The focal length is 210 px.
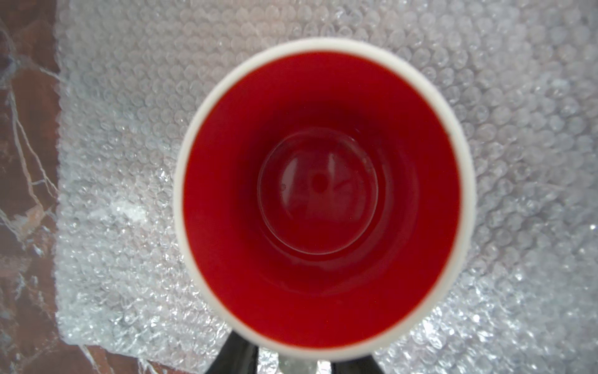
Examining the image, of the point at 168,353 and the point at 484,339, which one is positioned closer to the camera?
the point at 484,339

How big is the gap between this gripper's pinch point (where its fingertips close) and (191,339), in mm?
110

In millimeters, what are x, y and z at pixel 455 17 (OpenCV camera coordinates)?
(98, -95, 125)

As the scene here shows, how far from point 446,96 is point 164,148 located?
0.190m

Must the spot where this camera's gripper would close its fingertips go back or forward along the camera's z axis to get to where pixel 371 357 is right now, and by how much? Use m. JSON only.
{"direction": "back", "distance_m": 0.031}

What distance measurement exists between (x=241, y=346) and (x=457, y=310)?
0.137 meters

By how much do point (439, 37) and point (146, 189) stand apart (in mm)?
216

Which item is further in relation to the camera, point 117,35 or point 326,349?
point 117,35

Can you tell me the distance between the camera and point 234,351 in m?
0.066

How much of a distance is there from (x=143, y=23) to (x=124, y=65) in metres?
0.031

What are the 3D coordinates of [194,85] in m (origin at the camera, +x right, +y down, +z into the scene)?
(-0.068, -0.067, 0.148)

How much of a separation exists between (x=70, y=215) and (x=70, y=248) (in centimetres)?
2.5

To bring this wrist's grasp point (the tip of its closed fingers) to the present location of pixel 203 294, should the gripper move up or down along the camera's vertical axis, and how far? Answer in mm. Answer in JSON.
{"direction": "up", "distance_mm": 21}

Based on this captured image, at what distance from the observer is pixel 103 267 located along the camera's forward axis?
6.40 inches

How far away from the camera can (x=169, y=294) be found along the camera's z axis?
0.156 meters

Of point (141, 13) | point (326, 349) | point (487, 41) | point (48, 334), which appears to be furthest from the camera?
point (48, 334)

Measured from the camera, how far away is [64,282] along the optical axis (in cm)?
16.8

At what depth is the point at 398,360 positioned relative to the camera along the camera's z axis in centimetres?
13.7

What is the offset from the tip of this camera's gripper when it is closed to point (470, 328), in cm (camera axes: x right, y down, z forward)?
(11.1, 3.1, 3.5)

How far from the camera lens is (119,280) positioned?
0.161m

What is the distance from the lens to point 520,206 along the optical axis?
0.125m

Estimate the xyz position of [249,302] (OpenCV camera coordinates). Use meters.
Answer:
(-0.014, 0.036, 0.070)

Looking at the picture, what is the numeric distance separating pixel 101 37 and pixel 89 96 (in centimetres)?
4.1

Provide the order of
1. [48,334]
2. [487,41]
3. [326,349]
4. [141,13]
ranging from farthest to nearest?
[48,334] > [141,13] > [487,41] > [326,349]

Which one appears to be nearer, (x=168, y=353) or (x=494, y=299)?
(x=494, y=299)

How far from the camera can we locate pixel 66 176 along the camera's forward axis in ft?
0.538

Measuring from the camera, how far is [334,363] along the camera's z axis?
0.069m
